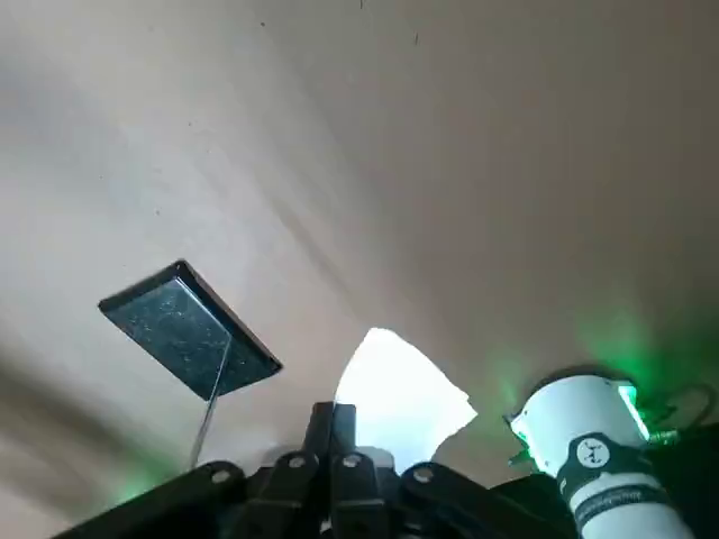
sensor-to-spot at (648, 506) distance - 48.1cm
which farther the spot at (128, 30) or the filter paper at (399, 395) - The spot at (128, 30)
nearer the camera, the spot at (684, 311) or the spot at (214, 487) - The spot at (214, 487)
